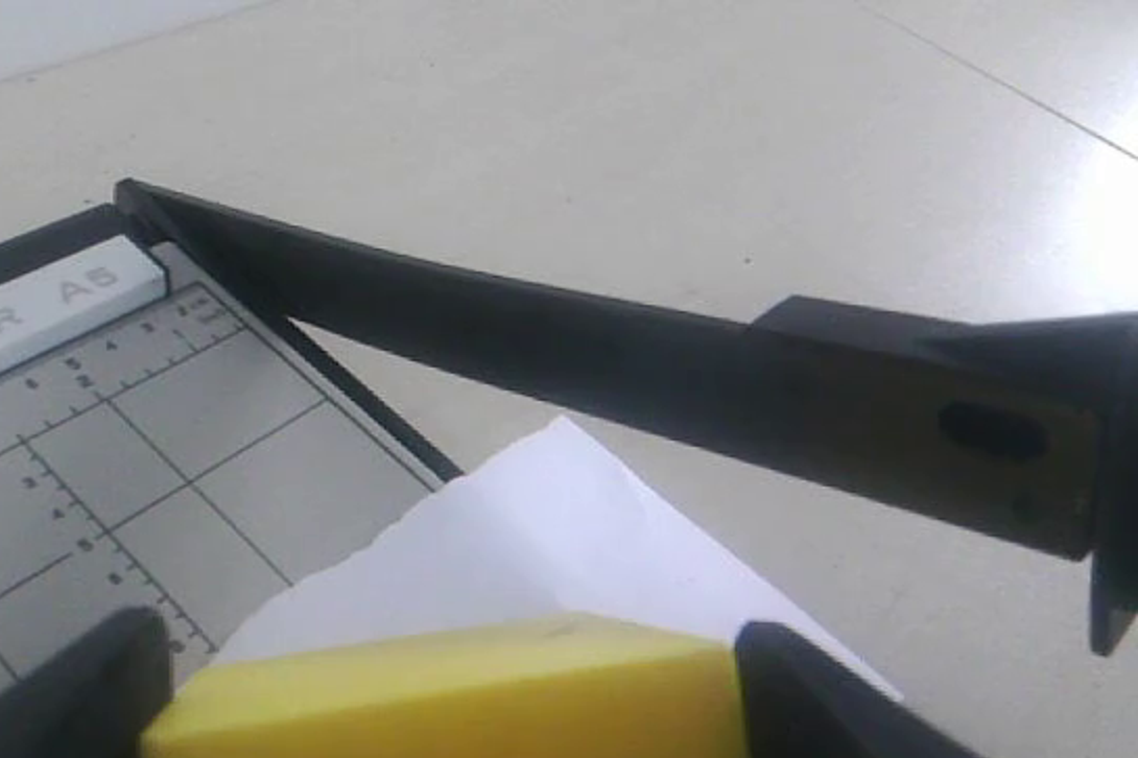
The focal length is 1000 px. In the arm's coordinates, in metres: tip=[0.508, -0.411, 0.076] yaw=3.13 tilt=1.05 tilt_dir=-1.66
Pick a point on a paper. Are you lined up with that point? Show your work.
Paper: at (550, 531)
Where the gripper would land if lowered vertically: (453, 690)
Error right in the picture ≈ 0.033 m
Error up in the picture ≈ 0.075 m
Picture right, in the arm's axes = (cos(yaw), sin(yaw)) = (cos(3.13), sin(3.13)) = (-1.000, 0.012)
Picture up, in the arm's axes = (-sin(yaw), cos(yaw)) = (-0.012, -1.000)
Move = error right × picture right + error up × picture up = 0.033 × (-1.000, 0.012) + 0.075 × (-0.012, -1.000) = (-0.034, -0.075) m
Goal = tip + move = (0.508, -0.411) + (-0.034, -0.075) = (0.474, -0.486) m
Distance to move = √((-0.034)² + (-0.075)²) = 0.082 m
Lined up (within 0.02 m)? 0.082 ≥ 0.02, so no
